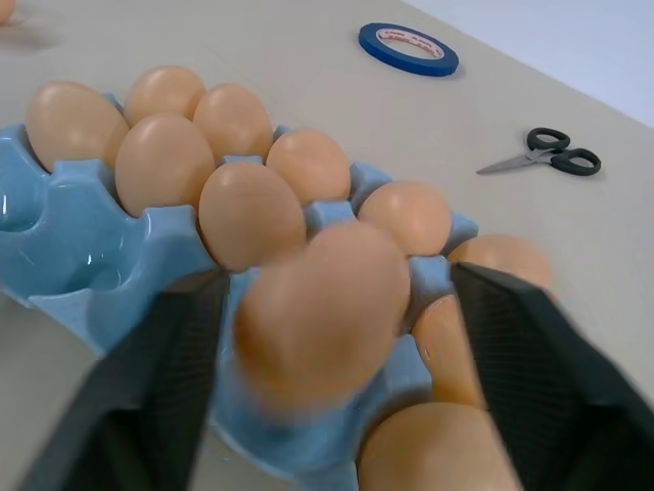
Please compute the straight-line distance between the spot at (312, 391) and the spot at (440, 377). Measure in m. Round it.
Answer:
0.05 m
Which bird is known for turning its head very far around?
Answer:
The owl
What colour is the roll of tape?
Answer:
Dark blue
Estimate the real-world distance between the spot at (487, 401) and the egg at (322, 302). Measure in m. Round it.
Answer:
0.04 m
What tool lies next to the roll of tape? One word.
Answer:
Scissors
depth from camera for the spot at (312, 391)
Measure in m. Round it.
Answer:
0.10 m
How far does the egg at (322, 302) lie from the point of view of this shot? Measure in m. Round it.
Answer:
0.10 m
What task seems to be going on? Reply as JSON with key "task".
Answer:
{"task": "placing or picking up an egg at the egg tray"}
